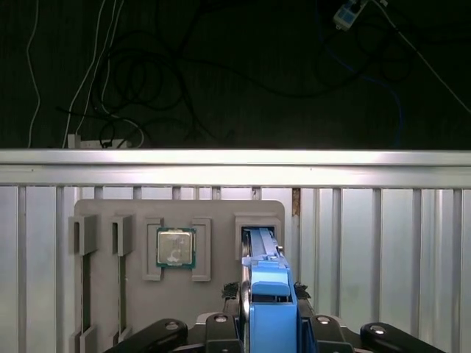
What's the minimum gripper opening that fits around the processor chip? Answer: 1.5 inches
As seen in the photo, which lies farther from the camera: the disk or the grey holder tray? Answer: the grey holder tray
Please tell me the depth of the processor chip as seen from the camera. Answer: 10.7 inches
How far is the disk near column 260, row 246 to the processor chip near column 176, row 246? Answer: 4.3 inches
